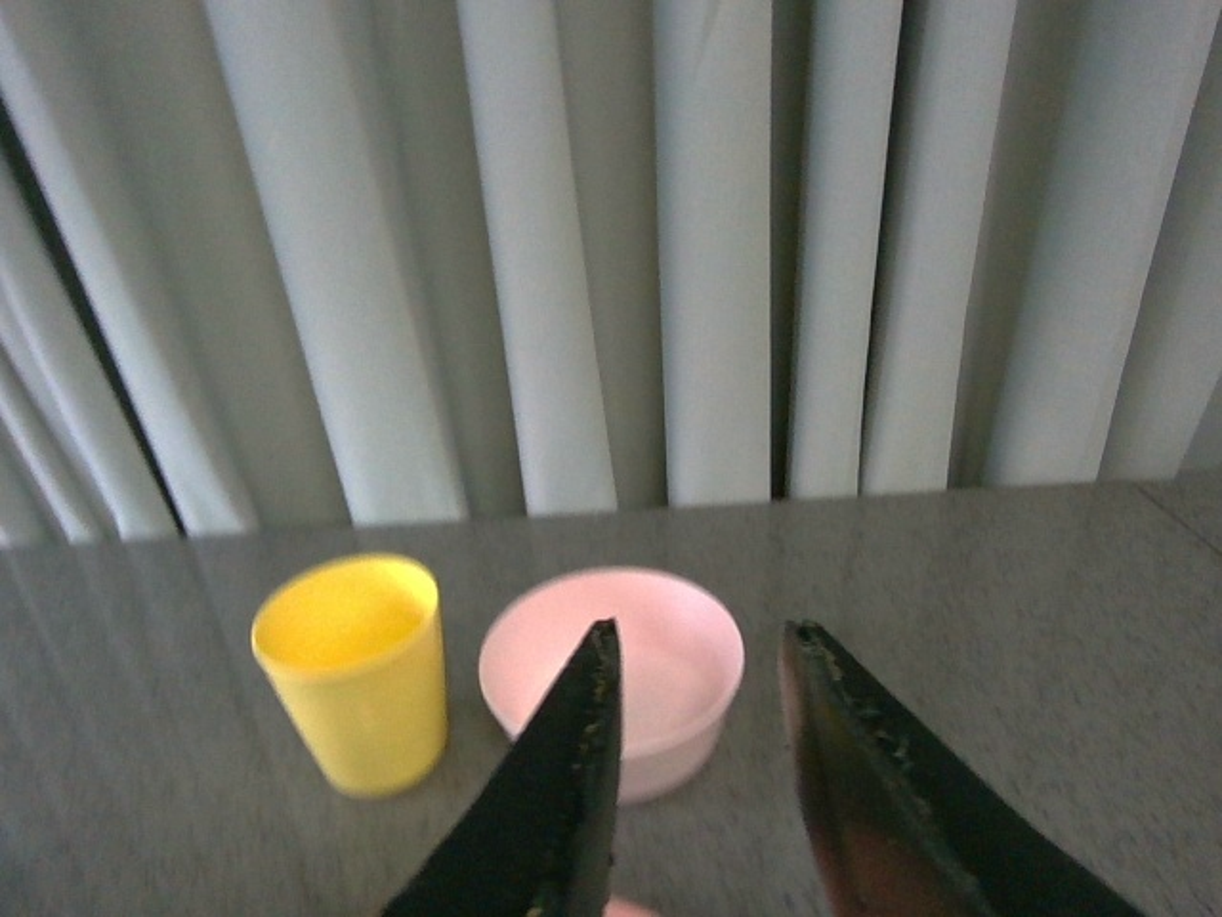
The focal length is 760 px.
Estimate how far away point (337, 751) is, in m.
0.329
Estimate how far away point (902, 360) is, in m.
0.508
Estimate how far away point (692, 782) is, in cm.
34.4
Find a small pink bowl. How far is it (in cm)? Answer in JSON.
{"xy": [673, 673], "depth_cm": 39.5}
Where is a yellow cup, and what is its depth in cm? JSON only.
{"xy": [354, 667], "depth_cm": 29.8}
